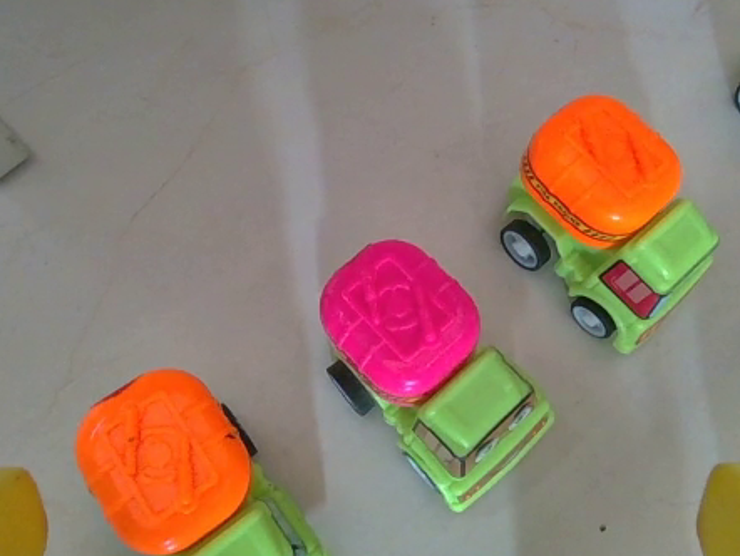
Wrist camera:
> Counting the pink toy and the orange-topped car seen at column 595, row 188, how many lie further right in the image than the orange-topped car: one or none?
None
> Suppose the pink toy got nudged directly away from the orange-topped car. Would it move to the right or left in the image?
Left
